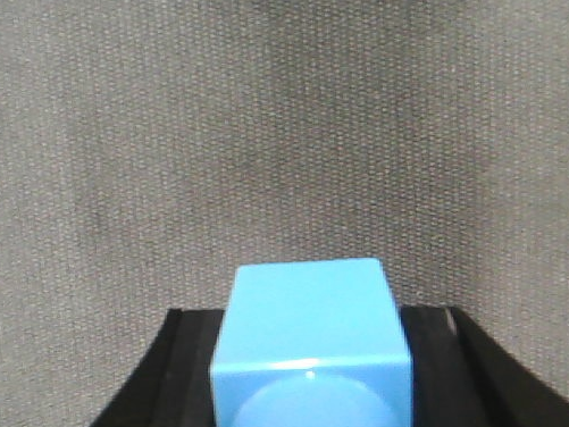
The photo places point (384, 419) at a depth of 7.9 centimetres.
Point (247, 325) is at a depth of 9.2 centimetres.
The additional distance from the camera to point (515, 167), beyond point (418, 417), is 9.4 centimetres.
In camera coordinates, point (100, 333) has a depth of 19.6 centimetres.
The scene depth at point (225, 242) is 18.7 centimetres.
Along the camera's viewing axis, point (200, 57) is 17.8 centimetres out.
